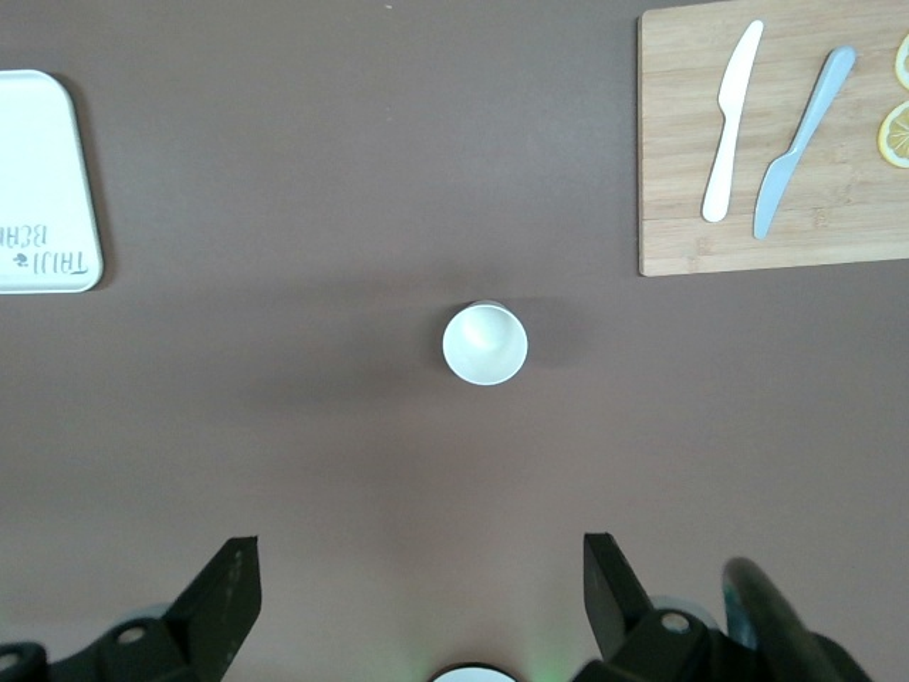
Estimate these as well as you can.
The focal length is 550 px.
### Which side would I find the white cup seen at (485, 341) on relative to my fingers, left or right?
I'd say right.

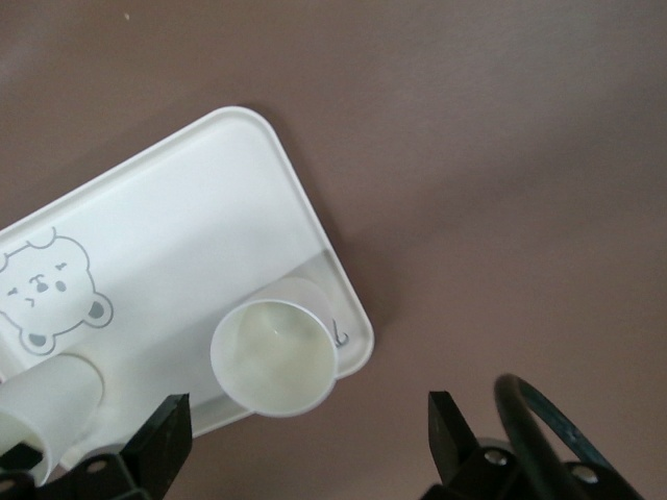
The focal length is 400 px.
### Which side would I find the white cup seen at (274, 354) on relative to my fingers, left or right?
I'd say left.

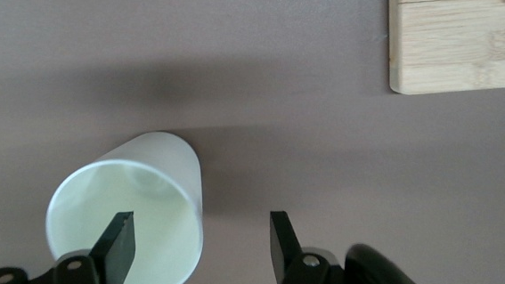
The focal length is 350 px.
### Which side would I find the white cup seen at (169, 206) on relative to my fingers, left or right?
I'd say left.

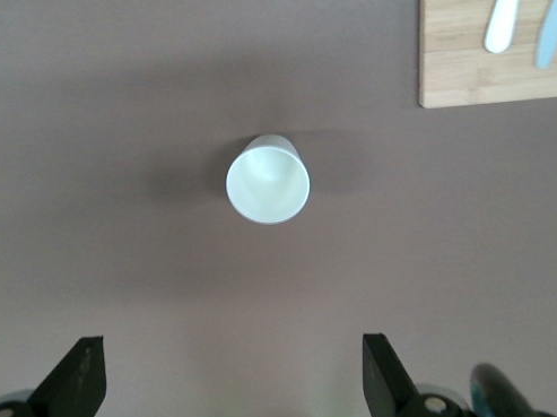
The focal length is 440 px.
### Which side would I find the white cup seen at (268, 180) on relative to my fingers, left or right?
I'd say right.

